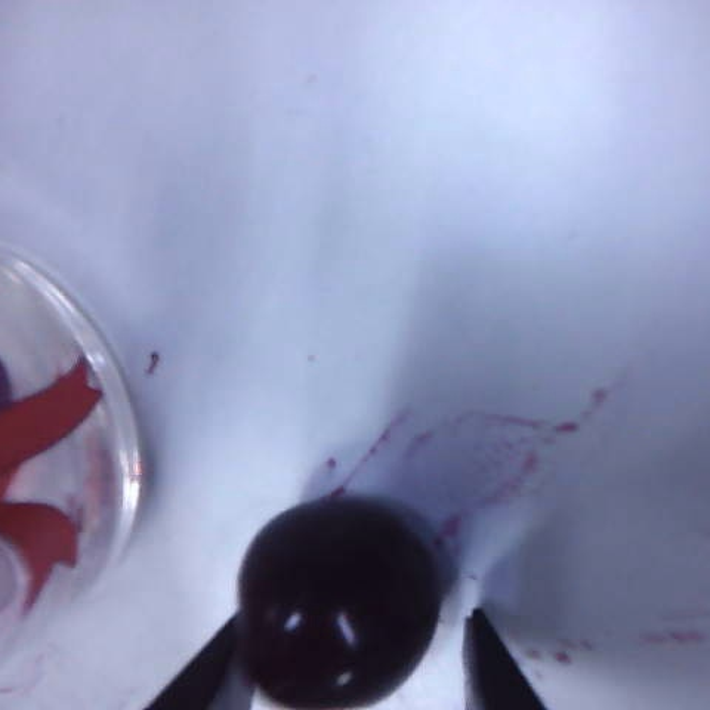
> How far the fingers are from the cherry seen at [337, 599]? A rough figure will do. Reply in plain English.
It measures 1 centimeter.
